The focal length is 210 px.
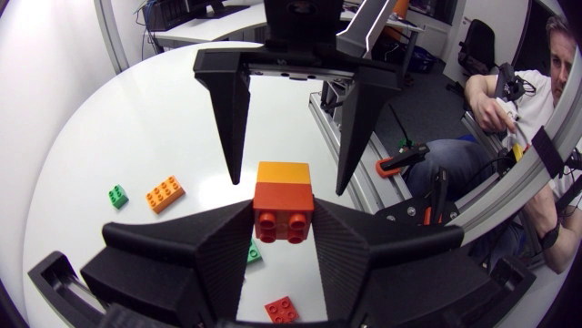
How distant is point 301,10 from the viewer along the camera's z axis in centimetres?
10.2

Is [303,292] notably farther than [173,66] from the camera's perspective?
No

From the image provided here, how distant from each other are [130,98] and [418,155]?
728 mm

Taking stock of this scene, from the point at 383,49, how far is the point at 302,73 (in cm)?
152.8

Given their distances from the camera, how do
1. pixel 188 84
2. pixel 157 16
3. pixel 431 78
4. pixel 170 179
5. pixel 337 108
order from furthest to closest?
pixel 431 78 → pixel 157 16 → pixel 188 84 → pixel 337 108 → pixel 170 179

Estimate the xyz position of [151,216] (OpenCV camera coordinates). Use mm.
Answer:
(-211, 110, 275)

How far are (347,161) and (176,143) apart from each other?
13.78 inches

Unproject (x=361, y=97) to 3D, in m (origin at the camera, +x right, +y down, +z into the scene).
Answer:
(0.052, -0.032, 0.123)

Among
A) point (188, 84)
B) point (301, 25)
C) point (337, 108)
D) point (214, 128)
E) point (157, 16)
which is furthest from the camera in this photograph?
point (157, 16)

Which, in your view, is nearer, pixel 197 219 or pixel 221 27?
pixel 197 219

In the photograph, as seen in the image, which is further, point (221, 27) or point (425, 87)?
point (425, 87)

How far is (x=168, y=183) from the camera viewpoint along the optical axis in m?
0.296

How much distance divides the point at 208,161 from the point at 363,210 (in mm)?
267

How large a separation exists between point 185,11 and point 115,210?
3.985ft

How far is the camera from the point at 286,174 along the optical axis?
0.122m

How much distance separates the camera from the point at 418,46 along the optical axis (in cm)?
225.4

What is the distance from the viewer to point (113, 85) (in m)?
0.566

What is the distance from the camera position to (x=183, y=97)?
0.479m

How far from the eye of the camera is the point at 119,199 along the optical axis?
0.890 ft

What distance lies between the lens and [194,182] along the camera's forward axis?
12.65 inches

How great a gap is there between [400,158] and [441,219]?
0.382 ft

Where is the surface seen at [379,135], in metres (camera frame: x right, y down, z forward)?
(0.699, -0.092, 1.351)

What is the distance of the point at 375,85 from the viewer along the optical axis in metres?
0.122
